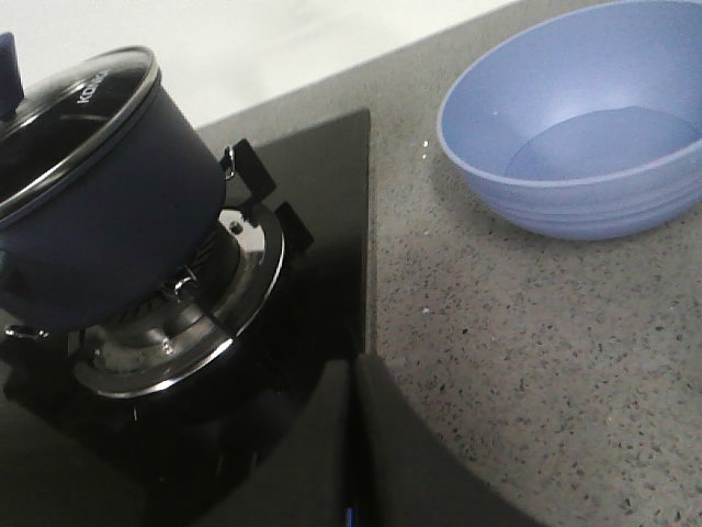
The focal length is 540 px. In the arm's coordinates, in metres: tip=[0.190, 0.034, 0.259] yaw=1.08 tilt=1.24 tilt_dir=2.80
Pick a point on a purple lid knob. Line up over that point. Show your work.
Purple lid knob: pixel (11, 82)
Going straight down, the gripper lands: below the picture
Gap right in the picture ≈ -0.171 m
Gap up in the picture ≈ 0.216 m
Picture right, in the arm's axes = (cos(yaw), sin(yaw)) = (cos(1.08), sin(1.08)) = (0.471, 0.882)
Picture up, in the arm's axes = (-sin(yaw), cos(yaw)) = (-0.882, 0.471)
Move = gap right · picture right + gap up · picture up = -0.171 · (0.471, 0.882) + 0.216 · (-0.882, 0.471) = (-0.271, -0.049) m
Target = tip + move = (0.190, 0.034) + (-0.271, -0.049) = (-0.081, -0.015) m
Distance to move = √((-0.271)² + (-0.049)²) = 0.275 m
Lined up already (within 0.02 m)? 0.275 ≥ 0.02, so no
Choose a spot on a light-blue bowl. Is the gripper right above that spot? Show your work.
Light-blue bowl: pixel (572, 126)
Going straight down, the gripper lands: below the picture
Gap right in the picture ≈ 0.102 m
Gap up in the picture ≈ 0.232 m
Picture right, in the arm's axes = (cos(yaw), sin(yaw)) = (cos(1.08), sin(1.08)) = (0.471, 0.882)
Picture up, in the arm's axes = (-sin(yaw), cos(yaw)) = (-0.882, 0.471)
Move = gap right · picture right + gap up · picture up = 0.102 · (0.471, 0.882) + 0.232 · (-0.882, 0.471) = (-0.157, 0.199) m
Target = tip + move = (0.190, 0.034) + (-0.157, 0.199) = (0.033, 0.233) m
Distance to move = √((-0.157)² + 0.199²) = 0.253 m
Lined up (within 0.02 m)? 0.253 ≥ 0.02, so no
